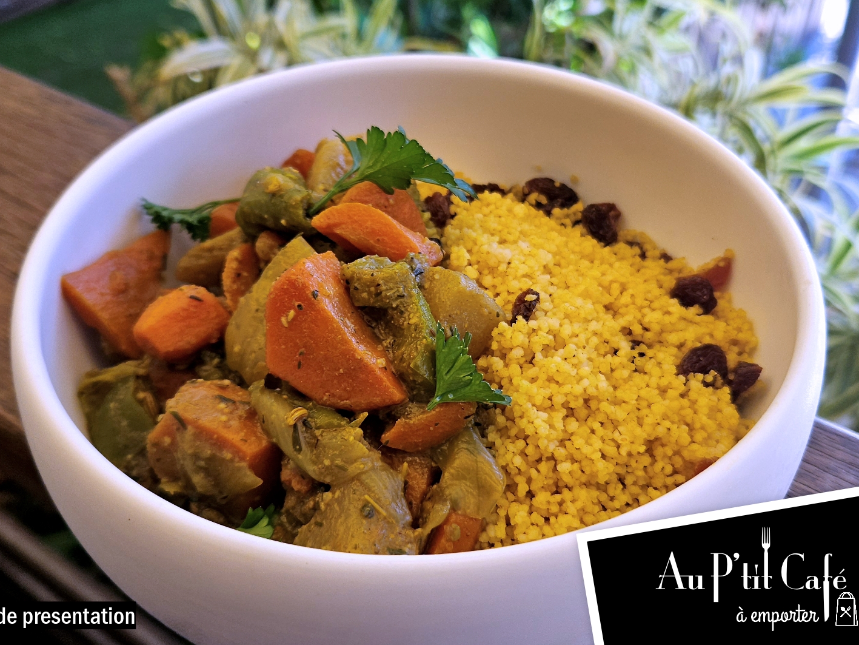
**Question:** Estimate the distance from the camera to the green herb garnish at (391, 167). In millimeters, please. Number only.
**Answer:** 225

